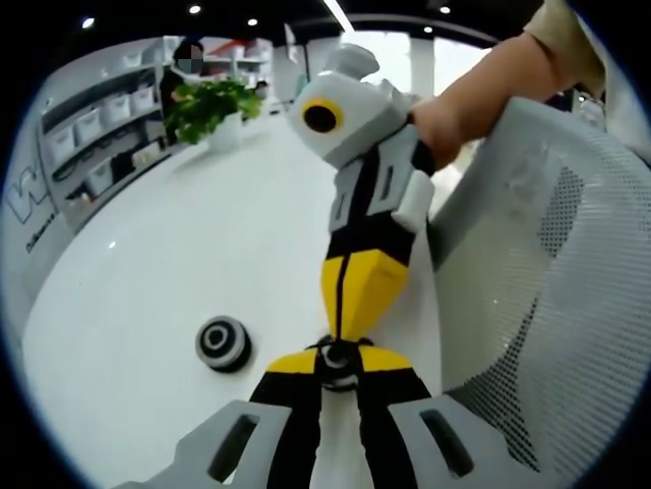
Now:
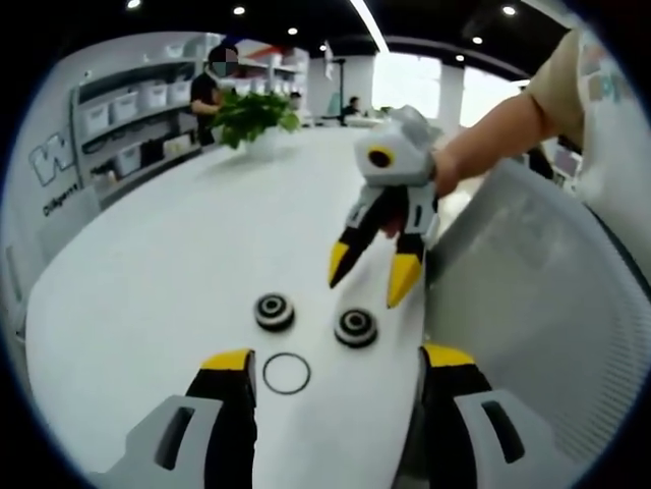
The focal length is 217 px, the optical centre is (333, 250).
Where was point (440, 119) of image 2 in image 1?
[414, 92]
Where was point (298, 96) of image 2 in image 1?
[265, 85]
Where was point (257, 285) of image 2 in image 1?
[208, 302]
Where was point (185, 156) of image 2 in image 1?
[155, 163]
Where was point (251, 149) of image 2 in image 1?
[214, 141]
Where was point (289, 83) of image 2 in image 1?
[255, 73]
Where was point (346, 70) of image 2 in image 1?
[311, 53]
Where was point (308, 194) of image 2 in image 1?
[272, 177]
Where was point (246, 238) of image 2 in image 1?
[198, 241]
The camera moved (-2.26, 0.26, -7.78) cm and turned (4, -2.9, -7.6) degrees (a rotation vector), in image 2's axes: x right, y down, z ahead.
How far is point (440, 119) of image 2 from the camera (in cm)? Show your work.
Same point in image 1: (414, 92)
Lens distortion: too large to triangulate
Depth ≈ 389.3 cm
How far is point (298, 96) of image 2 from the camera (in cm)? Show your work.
Same point in image 1: (265, 85)
Lens distortion: too large to triangulate
Depth ≈ 217.8 cm
